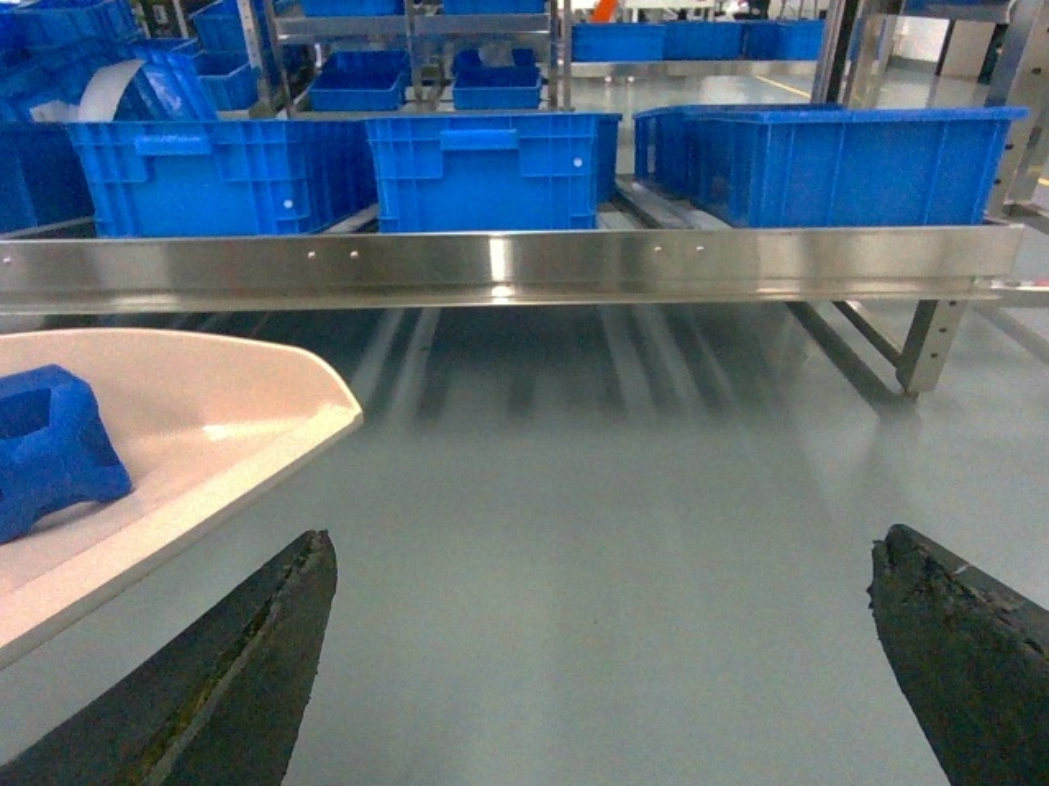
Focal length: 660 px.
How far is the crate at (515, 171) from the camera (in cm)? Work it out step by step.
Actual size ≈ 30.0 cm
Endpoints: (378, 174), (598, 170)
Size in pixels = √((598 - 378)² + (174 - 170)²) = 220 px
Distance from the camera = focal length × actual size / size in pixels = 660 × 30.0 / 220 = 90.0 cm
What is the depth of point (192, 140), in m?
0.887
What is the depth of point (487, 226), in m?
0.933
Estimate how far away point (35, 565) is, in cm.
22.8
